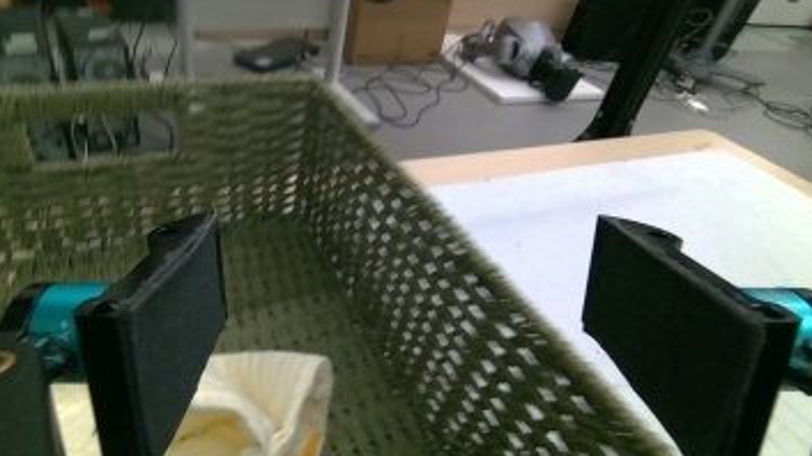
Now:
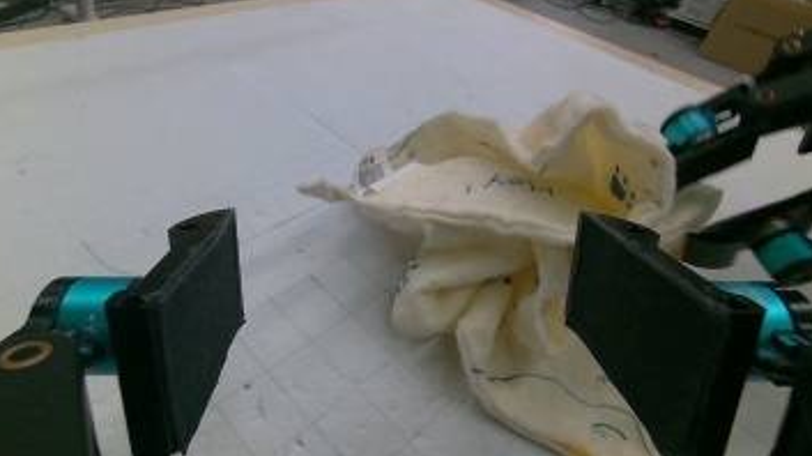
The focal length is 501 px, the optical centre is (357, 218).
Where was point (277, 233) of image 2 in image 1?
hidden
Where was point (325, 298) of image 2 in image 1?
hidden
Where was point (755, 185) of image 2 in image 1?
out of view
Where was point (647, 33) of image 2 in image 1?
out of view
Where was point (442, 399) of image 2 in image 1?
out of view
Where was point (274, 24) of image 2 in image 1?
[608, 183]
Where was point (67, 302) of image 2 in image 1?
on the gripper
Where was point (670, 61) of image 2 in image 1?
out of view
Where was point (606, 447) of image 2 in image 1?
out of view
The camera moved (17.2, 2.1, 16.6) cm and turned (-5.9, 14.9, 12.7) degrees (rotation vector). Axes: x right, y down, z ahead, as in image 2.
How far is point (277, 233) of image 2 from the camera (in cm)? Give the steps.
Match in image 1: hidden, so can't triangulate
Estimated depth ≈ 22.1 cm
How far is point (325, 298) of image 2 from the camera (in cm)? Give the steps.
Match in image 1: hidden, so can't triangulate
Estimated depth ≈ 19.7 cm
